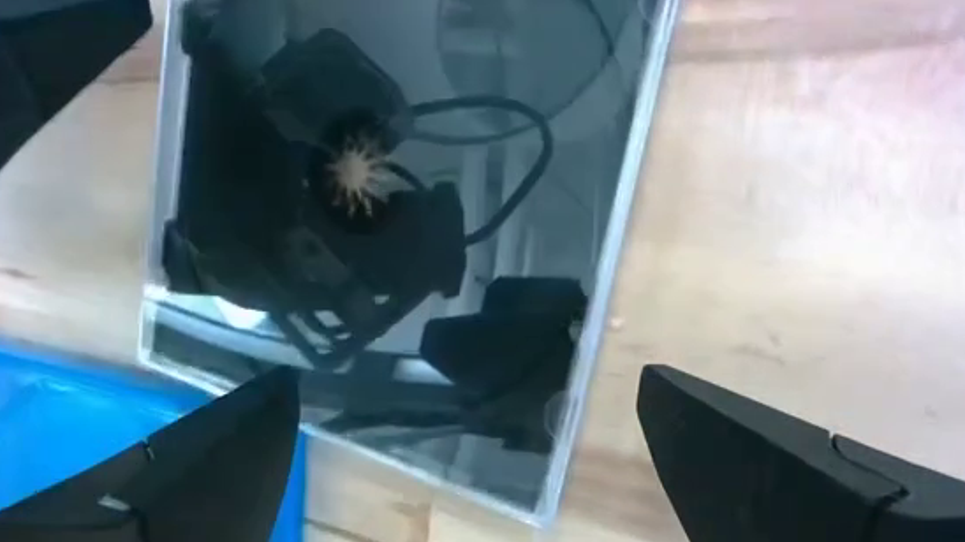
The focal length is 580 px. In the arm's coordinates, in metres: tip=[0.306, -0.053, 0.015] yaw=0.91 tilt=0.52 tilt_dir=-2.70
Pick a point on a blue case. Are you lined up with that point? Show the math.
Blue case: at (37, 409)
Going straight down, the gripper lands at: (522, 370)
Gap right in the picture ≈ -0.173 m
Gap up in the picture ≈ -0.032 m
Picture right, in the arm's axes = (cos(yaw), sin(yaw)) = (cos(0.91), sin(0.91)) = (0.614, 0.790)
Picture up, in the arm's axes = (-sin(yaw), cos(yaw)) = (-0.790, 0.614)
Move = gap right × picture right + gap up × picture up = -0.173 × (0.614, 0.790) + (-0.032) × (-0.790, 0.614) = (-0.081, -0.156) m
Target = tip + move = (0.306, -0.053) + (-0.081, -0.156) = (0.225, -0.209) m
Length of the move = √((-0.081)² + (-0.156)²) = 0.176 m
Lined up (within 0.02 m)? 0.176 ≥ 0.02, so no
